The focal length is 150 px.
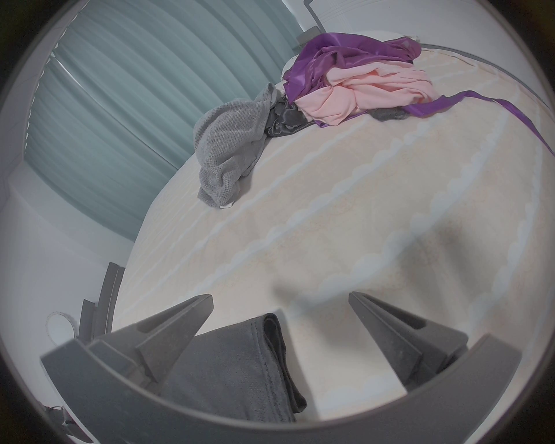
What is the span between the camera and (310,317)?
101mm

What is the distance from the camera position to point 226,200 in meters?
0.23

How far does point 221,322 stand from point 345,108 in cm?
32.7

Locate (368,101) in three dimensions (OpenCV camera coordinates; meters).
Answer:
(0.129, -0.171, 0.156)

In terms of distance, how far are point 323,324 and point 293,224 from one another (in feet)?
0.32

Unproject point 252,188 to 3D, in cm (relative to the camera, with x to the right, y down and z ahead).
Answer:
(-3.9, -5.4, 23.3)

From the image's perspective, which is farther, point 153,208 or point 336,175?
point 153,208

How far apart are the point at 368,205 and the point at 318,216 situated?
47 millimetres

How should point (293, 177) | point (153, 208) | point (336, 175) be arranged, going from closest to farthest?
point (336, 175) < point (293, 177) < point (153, 208)

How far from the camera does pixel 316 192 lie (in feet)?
0.52

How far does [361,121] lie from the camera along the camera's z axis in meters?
0.17

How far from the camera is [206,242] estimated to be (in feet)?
0.76

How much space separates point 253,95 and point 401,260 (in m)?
1.47

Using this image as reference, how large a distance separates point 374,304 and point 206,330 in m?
0.18

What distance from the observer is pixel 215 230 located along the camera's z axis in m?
0.23

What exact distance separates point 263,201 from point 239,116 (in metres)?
0.19

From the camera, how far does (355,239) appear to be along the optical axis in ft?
0.37

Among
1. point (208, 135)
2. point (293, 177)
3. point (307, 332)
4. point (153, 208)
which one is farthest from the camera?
point (153, 208)

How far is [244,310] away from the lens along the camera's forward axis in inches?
5.29

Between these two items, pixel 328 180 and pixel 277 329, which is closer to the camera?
pixel 277 329

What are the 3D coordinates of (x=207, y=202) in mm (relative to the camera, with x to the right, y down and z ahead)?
(-130, -38, 263)

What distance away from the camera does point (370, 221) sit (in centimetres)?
11.2

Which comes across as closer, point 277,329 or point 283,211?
point 277,329
